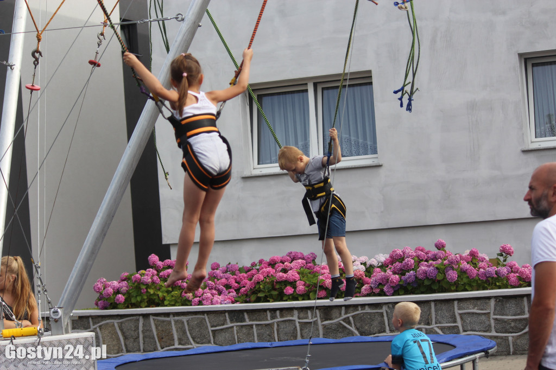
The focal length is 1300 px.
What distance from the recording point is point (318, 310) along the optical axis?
13.2 m

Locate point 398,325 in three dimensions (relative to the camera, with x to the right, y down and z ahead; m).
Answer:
(0.81, 0.94, 8.71)

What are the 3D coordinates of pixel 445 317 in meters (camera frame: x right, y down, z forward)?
(1.61, 1.28, 12.49)

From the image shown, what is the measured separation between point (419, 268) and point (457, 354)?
3171 millimetres

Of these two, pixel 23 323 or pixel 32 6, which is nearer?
pixel 23 323

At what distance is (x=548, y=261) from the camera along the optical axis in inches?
189

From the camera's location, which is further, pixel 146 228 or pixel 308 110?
pixel 146 228

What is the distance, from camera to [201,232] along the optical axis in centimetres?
682

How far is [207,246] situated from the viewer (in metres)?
6.79

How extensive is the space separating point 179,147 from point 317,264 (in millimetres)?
8447

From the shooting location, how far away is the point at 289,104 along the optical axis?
16.3 meters

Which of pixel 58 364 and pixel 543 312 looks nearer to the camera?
pixel 543 312

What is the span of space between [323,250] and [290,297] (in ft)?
10.9

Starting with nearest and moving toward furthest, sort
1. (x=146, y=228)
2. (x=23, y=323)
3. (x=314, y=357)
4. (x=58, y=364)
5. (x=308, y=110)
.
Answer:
(x=58, y=364) → (x=23, y=323) → (x=314, y=357) → (x=308, y=110) → (x=146, y=228)

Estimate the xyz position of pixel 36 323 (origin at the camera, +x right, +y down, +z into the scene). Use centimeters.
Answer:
(-182, 105, 981)

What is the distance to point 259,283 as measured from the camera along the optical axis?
45.1ft

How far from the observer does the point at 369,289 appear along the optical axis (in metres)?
13.1

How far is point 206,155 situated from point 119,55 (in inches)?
606

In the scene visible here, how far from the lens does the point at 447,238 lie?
14578 millimetres

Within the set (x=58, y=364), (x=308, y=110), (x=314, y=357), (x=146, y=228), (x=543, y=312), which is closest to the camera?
(x=543, y=312)

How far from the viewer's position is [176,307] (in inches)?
540

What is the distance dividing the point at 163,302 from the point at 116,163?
6695 millimetres

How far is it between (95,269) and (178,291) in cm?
575
